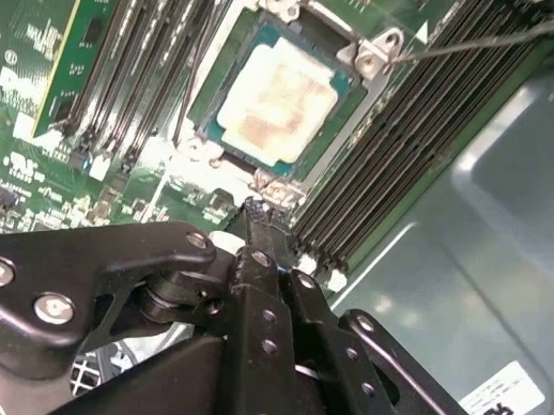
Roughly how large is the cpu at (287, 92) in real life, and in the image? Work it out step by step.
Real span ≈ 4.9 cm
Edge pixels: (251, 155), (309, 56)
Span in pixels = √((309 - 251)² + (155 - 56)²) = 115 px
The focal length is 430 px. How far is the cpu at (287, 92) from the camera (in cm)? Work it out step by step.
Distance = focal length · real span / span in pixels = 430 · 4.9 / 115 = 18.3 cm
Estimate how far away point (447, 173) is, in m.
0.210
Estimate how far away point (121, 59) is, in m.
0.180
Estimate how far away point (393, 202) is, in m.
0.216
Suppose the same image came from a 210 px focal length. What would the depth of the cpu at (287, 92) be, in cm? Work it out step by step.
Distance = focal length · real span / span in pixels = 210 · 4.9 / 115 = 8.9 cm
